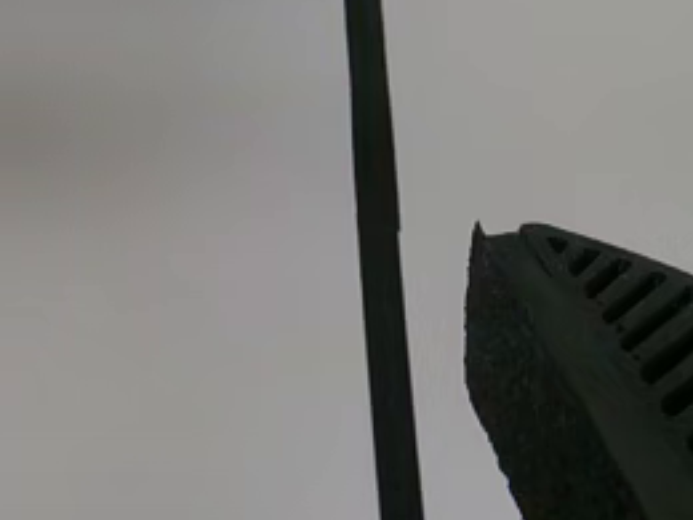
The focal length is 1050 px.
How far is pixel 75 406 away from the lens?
0.425 metres

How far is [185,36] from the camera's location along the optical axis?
49.8cm

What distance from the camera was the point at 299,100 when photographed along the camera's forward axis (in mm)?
496

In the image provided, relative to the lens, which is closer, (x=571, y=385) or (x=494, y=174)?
(x=571, y=385)

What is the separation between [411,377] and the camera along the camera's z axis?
0.456 meters

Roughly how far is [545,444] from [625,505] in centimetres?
1.6

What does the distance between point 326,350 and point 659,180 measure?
0.183 meters

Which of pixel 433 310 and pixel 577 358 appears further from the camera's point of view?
pixel 433 310

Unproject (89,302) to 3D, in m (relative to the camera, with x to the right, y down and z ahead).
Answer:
(-0.110, 0.018, 0.441)

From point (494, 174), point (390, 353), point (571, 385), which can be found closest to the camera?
point (571, 385)

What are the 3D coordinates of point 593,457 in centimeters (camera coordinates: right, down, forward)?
(1.9, 1.6, 8.8)

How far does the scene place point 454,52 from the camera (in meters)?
0.522

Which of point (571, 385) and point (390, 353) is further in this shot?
point (390, 353)

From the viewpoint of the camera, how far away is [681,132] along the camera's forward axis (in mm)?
527

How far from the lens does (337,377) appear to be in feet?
1.477

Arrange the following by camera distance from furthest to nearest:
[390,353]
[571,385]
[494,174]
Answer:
[494,174], [390,353], [571,385]

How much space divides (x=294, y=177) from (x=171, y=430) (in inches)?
5.06

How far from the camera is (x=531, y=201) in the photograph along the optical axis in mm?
498

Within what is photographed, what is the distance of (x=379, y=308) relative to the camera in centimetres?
46.6

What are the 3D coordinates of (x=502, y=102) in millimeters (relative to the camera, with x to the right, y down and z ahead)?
(73, -76, 515)

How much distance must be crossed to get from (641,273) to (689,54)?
1.556 feet

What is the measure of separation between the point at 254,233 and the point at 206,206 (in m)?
0.025

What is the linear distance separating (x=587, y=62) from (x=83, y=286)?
0.886 ft
